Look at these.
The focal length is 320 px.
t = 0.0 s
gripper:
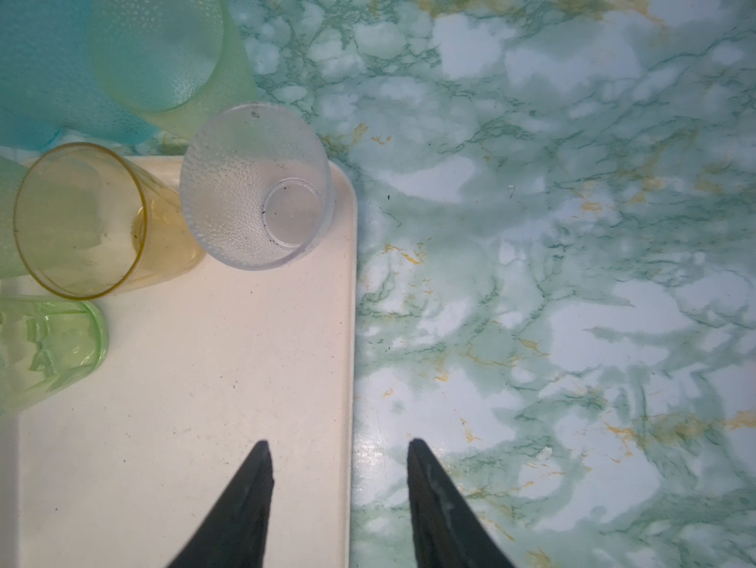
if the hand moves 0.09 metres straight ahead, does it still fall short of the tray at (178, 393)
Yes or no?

Yes.

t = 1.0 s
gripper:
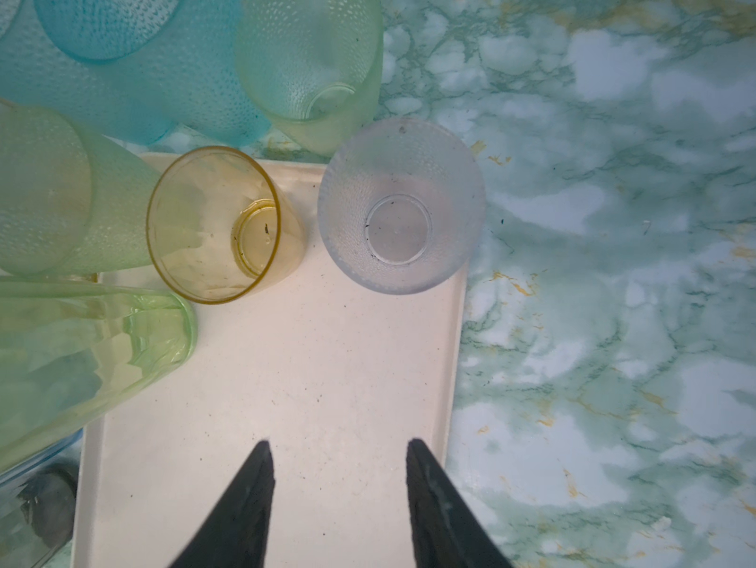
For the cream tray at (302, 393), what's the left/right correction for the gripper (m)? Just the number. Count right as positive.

-0.023

